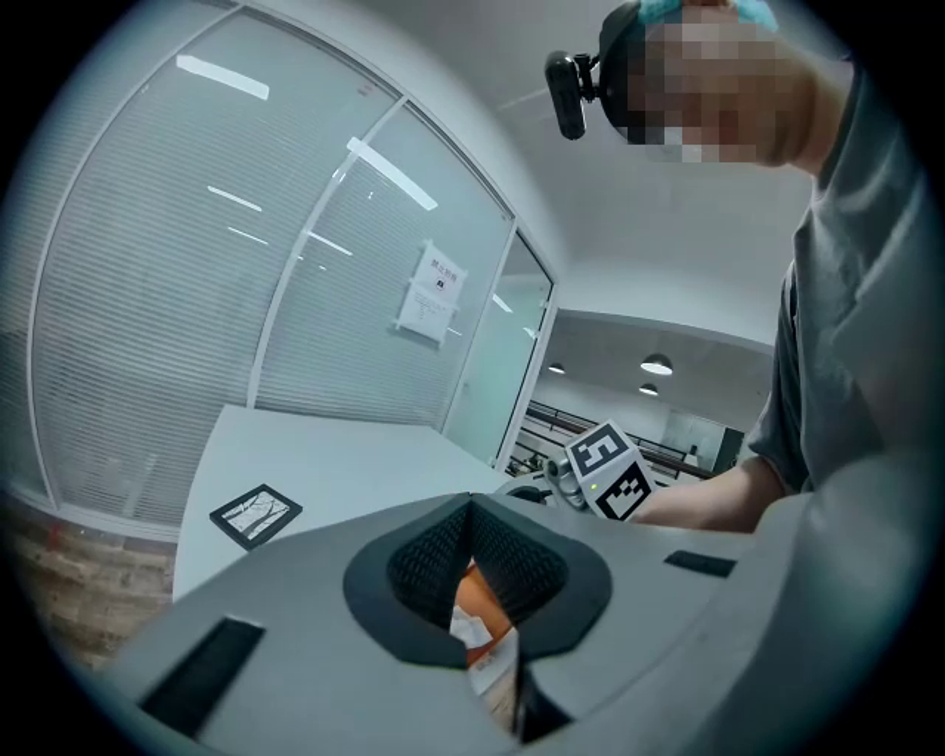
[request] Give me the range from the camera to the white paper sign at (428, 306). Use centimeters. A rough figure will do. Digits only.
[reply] 115
